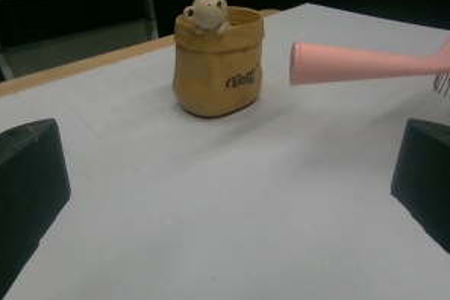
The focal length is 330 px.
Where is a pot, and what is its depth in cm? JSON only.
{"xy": [218, 64], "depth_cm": 26.6}
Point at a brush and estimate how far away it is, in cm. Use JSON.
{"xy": [423, 64], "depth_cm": 21.6}
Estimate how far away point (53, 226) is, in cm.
19.9
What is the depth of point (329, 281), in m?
0.16
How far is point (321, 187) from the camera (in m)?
0.22
